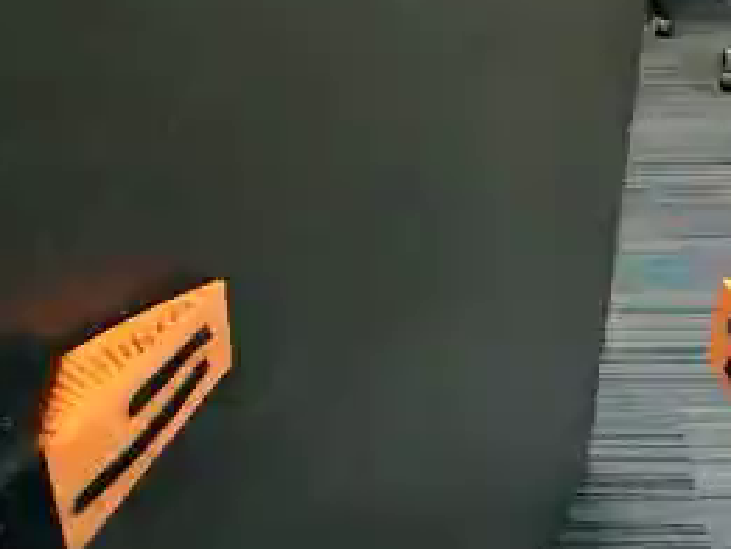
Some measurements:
**Question:** The spot at 91,483 or the spot at 721,175: which one is nearer the camera?
**Answer:** spot at 91,483

**Question:** distance the spot at 721,175 and the spot at 589,485
I need it in metres.
**Answer:** 0.865

**Question:** What's the camera's distance to the spot at 589,485 (metres)?
**Answer:** 1.107

**Question:** Need to know if the spot at 726,432 is further from the camera than the spot at 121,340.
**Answer:** Yep.

**Question:** The spot at 718,40 and the spot at 74,404: which of them is farther from the lens?
**Answer:** spot at 718,40

**Question:** How far is the spot at 718,40 to the spot at 91,483 (metres)?
**Answer:** 2.240

